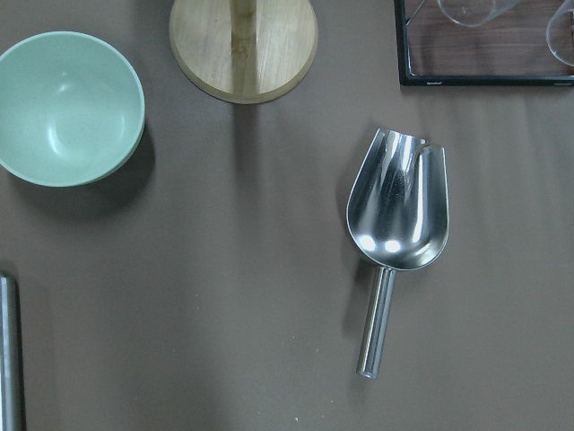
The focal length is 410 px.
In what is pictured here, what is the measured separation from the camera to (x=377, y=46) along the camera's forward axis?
1.440ft

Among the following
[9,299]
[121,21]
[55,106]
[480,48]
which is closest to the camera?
[9,299]

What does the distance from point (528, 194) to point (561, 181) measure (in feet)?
0.136

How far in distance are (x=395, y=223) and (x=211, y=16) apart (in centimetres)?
27.4

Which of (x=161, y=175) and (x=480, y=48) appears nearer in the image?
(x=161, y=175)

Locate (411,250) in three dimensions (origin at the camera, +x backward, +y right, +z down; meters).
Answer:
(-0.387, 0.115, 0.033)

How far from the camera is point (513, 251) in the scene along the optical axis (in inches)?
16.85

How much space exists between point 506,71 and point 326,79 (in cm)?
19.5

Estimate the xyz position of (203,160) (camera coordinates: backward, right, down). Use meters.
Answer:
(-0.409, -0.084, -0.053)

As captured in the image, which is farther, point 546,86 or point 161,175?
point 546,86

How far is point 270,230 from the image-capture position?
408 mm

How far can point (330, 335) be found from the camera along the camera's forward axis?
402mm

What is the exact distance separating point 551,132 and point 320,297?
0.307 meters

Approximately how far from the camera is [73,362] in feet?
1.240

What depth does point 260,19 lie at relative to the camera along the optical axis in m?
0.418

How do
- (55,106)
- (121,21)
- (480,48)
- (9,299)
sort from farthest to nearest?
1. (480,48)
2. (121,21)
3. (55,106)
4. (9,299)

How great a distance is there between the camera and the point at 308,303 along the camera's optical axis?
0.403 m

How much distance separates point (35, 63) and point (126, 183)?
128 millimetres

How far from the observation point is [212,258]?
15.72 inches

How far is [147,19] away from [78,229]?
220mm

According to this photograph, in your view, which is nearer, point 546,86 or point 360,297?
point 360,297

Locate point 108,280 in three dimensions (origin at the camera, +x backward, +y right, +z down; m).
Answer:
(-0.388, -0.169, 0.062)

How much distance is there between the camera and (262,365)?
0.393m
